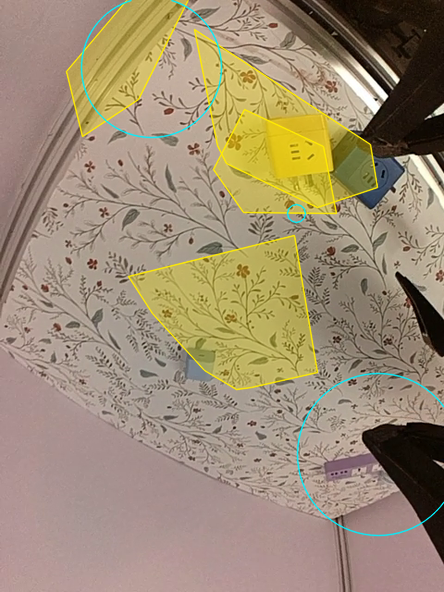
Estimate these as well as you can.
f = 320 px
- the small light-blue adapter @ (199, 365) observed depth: 45.7 cm
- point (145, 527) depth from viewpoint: 48.6 cm
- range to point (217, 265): 40.4 cm
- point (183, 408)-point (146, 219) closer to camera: Point (146, 219)
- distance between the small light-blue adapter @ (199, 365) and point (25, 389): 36.1 cm
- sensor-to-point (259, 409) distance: 53.7 cm
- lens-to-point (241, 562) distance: 54.2 cm
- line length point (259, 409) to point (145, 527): 33.1 cm
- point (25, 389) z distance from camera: 51.5 cm
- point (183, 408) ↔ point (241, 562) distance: 42.5 cm
